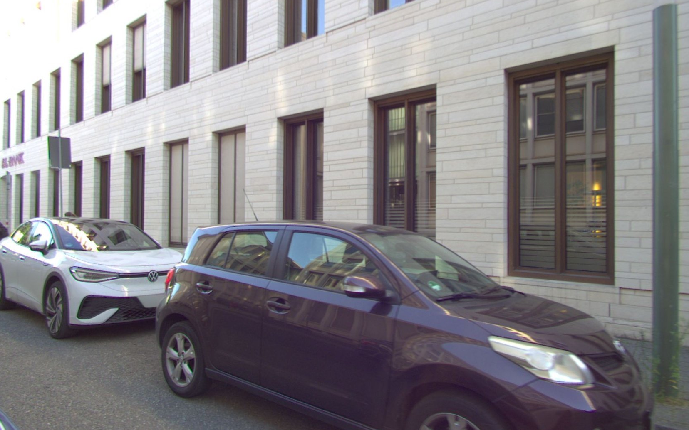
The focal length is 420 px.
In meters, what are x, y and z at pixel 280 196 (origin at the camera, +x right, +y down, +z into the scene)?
(-1.42, -0.41, 9.11)

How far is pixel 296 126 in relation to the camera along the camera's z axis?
9426 millimetres

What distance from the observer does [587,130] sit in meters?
10.4

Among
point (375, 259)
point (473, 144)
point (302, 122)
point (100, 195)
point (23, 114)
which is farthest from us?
point (23, 114)

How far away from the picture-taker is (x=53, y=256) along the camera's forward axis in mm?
5387

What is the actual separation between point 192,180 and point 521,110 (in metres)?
8.16

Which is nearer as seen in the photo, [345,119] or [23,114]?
[345,119]

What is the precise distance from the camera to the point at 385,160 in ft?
25.7

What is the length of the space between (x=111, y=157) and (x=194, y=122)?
497 centimetres

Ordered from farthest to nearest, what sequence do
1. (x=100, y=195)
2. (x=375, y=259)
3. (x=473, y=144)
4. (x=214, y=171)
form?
(x=100, y=195) → (x=214, y=171) → (x=473, y=144) → (x=375, y=259)

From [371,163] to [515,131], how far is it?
248 centimetres

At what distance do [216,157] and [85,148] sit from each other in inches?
319

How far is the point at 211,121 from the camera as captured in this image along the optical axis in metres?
10.5

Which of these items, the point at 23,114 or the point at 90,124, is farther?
the point at 23,114

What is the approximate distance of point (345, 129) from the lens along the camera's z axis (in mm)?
7890

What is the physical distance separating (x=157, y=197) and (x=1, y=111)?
1780 cm

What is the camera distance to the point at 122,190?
525 inches

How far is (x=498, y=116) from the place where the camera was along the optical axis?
623 cm

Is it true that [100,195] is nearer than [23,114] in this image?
Yes

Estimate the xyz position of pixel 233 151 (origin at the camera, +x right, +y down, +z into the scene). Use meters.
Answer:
(-2.78, -1.55, 10.26)

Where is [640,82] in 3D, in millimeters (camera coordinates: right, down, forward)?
(3637, -1582, 5282)

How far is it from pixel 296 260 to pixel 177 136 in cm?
836

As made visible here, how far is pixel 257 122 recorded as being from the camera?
30.9 feet
